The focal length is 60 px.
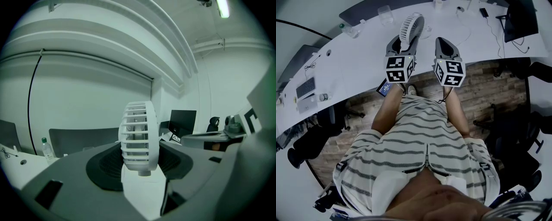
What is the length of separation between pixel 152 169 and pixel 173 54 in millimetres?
1170

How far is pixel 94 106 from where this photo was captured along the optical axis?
0.621m

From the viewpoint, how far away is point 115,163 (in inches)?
2.48

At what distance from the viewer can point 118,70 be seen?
0.761 metres

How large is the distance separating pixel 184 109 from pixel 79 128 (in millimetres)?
2085

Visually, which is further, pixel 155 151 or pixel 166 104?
pixel 166 104

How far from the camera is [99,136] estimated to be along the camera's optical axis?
0.440 m

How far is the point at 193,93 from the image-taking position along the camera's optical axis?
137.6 centimetres

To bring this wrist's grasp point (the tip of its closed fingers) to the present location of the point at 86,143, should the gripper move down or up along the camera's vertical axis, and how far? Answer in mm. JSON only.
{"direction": "down", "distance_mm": 197}

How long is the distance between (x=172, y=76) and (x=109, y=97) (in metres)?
1.386

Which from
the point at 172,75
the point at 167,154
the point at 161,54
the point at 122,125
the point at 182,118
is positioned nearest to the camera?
the point at 167,154

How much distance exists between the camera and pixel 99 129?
439mm

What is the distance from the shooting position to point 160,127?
97.7 cm

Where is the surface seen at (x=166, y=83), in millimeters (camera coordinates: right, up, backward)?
(551, 536, -1179)

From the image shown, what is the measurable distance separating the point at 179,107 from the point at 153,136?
1.895m

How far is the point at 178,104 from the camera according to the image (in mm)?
1610

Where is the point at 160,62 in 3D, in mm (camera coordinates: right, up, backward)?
(362, 801, -908)

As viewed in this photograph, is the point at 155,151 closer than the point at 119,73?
Yes

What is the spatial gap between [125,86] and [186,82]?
170.0cm

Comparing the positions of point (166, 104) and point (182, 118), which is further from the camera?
point (166, 104)

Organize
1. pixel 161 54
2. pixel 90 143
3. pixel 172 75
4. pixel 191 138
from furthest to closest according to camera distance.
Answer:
pixel 172 75 > pixel 161 54 > pixel 90 143 > pixel 191 138

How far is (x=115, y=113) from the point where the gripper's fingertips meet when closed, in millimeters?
728

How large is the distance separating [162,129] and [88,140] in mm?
974

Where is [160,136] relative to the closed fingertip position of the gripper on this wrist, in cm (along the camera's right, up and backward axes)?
(33.9, -36.9, -87.8)

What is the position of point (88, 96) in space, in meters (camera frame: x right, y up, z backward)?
(-0.527, 0.139, -0.579)

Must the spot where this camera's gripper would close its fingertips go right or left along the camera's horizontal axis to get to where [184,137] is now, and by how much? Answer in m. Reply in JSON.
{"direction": "right", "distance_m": 0.092}

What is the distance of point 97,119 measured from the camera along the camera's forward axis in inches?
25.43
